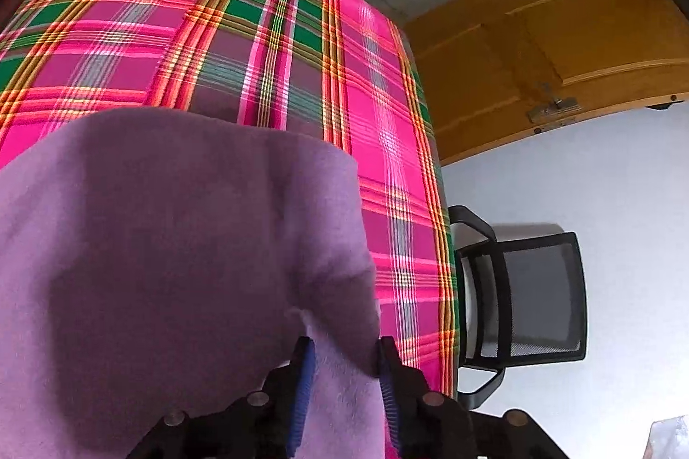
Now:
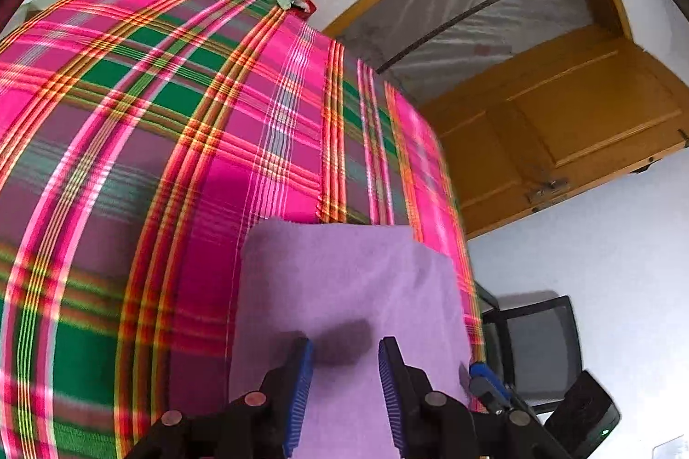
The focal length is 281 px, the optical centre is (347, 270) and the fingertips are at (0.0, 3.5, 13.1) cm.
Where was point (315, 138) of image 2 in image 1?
[158, 45]
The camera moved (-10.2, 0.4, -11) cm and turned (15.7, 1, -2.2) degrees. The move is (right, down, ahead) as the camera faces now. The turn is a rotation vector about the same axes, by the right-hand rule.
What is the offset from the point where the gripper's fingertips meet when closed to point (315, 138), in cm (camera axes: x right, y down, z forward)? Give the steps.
Same point in image 1: (158, 45)
Lens distortion: too large to triangulate
Depth ~ 26.9 cm
Right of the camera ~ -3.3 cm
Down from the camera ~ -13.8 cm
From the fingertips = (right, down, depth) - fingertips = (-3.3, -13.8, 26.9) - (0.0, 3.5, 13.1) = (-3.3, -17.3, 13.8) cm
Between the fingers? no
